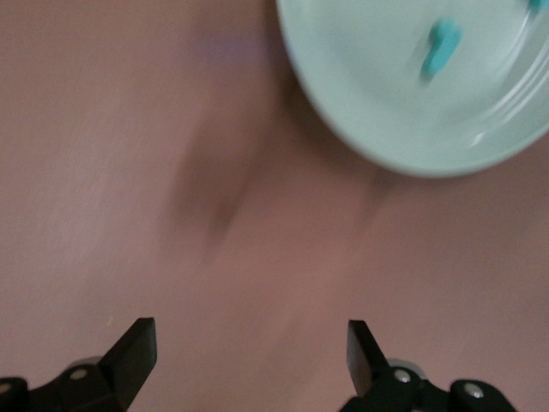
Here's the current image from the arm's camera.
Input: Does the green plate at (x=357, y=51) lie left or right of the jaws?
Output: From what I can see, right.
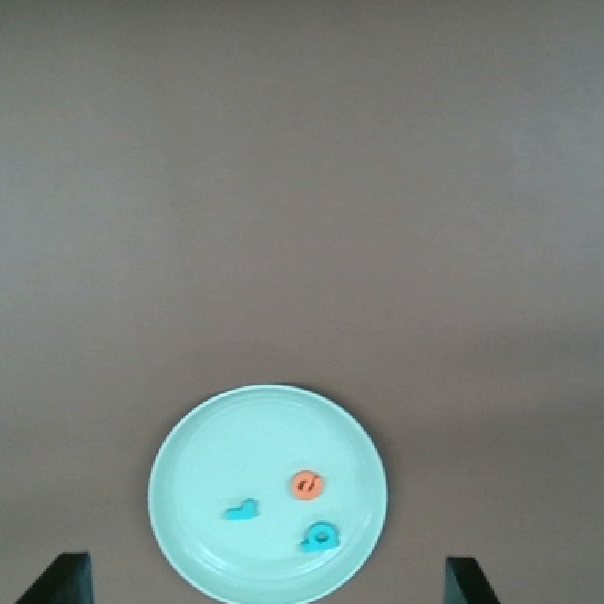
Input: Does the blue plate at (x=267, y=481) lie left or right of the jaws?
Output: From what I can see, left.
